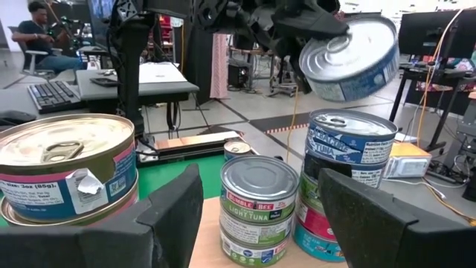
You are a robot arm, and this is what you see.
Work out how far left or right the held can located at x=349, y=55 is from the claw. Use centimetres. right by 9.1 centimetres
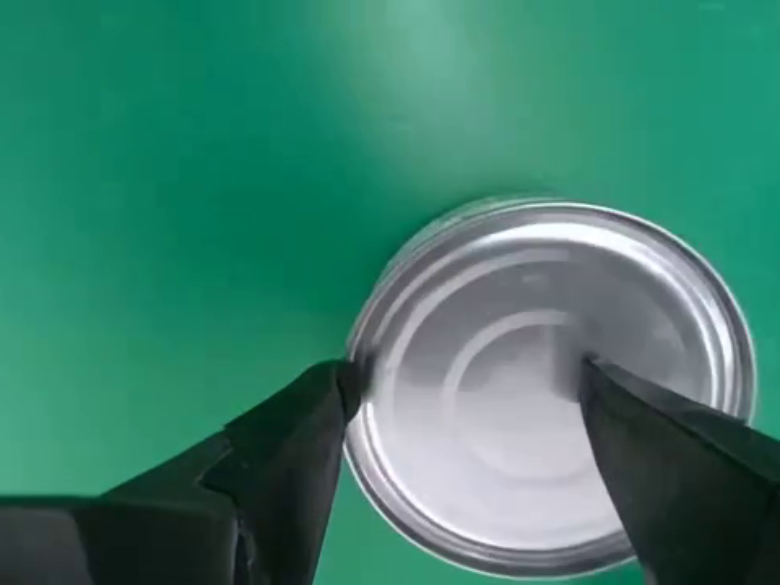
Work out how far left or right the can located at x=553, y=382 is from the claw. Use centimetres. right by 1.9 centimetres
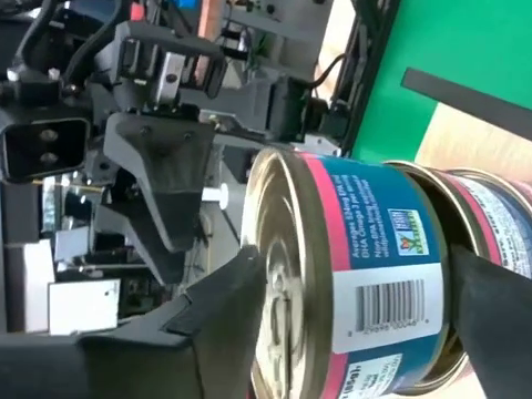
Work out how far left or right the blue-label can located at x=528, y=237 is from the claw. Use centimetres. right by 6.0 centimetres
